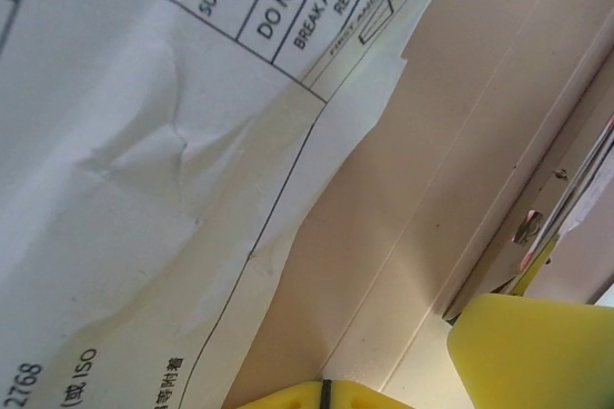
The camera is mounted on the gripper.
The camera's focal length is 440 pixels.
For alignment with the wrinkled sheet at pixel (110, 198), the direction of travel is left.
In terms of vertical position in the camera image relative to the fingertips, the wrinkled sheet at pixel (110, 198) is further up.
